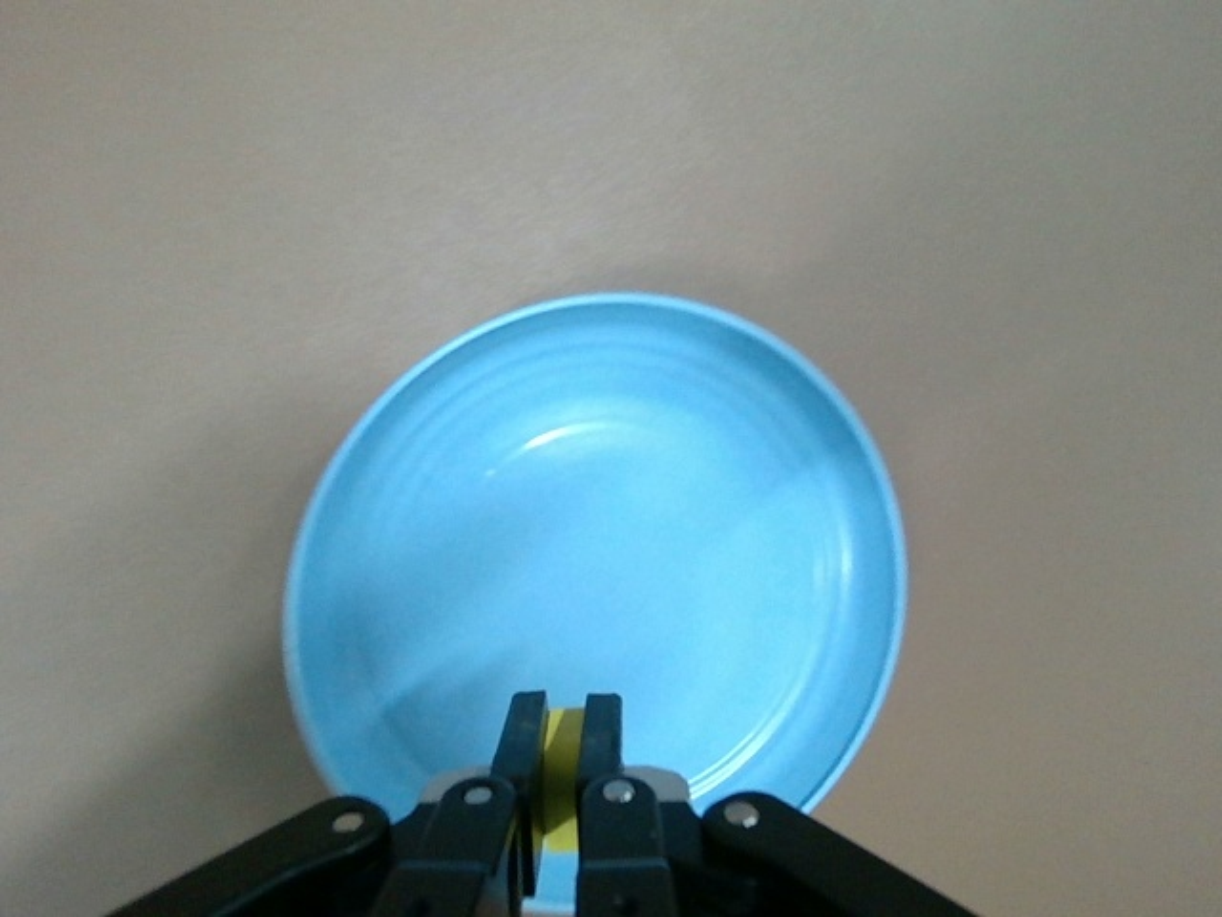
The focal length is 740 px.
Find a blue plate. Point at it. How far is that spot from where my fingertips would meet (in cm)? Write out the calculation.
Where the fingertips would meet: at (566, 730), depth ≈ 16.4 cm
Blue plate: at (617, 495), depth ≈ 24.5 cm
Forward = object depth - fingertip depth = 24.5 - 16.4 = 8.1 cm
Right of the fingertips ≈ 1.2 cm
Down from the fingertips ≈ -4.8 cm
Total distance = √(forward² + right² + down²) = √(8.1² + 1.2² + (-4.8)²) = 9.5 cm
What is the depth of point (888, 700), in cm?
28.0
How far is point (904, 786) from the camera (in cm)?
28.6
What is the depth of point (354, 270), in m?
0.223
